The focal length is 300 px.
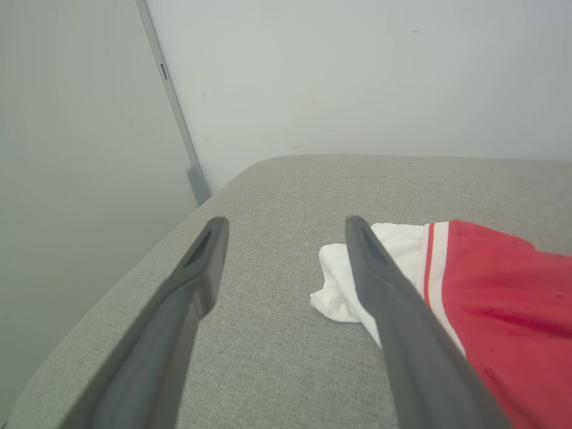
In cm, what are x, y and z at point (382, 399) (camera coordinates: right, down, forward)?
(6.0, 11.4, 17.9)

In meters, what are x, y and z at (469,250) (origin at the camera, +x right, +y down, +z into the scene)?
(0.139, 0.028, 0.216)

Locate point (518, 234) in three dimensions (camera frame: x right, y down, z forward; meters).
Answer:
(0.214, 0.019, 0.257)

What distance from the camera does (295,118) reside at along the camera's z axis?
70.4 centimetres

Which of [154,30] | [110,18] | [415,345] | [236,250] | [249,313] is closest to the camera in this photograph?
[415,345]

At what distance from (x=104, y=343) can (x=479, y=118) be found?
0.673m

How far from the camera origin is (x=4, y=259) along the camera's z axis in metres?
0.522

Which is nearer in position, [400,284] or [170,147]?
[400,284]

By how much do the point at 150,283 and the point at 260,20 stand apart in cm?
57.9

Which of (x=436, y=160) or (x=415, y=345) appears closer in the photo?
(x=415, y=345)

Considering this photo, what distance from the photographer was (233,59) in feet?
2.254

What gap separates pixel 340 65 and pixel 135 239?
2.129 feet

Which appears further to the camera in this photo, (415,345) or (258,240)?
(258,240)

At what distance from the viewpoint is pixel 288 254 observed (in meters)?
0.297

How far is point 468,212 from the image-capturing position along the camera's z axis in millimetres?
297

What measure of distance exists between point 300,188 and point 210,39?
0.506 m

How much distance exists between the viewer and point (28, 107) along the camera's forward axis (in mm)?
523

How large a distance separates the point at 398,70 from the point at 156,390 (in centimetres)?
63.7

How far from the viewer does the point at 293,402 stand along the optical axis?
0.190m

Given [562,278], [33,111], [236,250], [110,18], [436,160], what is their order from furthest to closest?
[110,18], [33,111], [436,160], [236,250], [562,278]

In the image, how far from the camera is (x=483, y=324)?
188 millimetres

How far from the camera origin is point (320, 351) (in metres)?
0.211

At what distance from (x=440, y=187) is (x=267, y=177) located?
9.95 inches
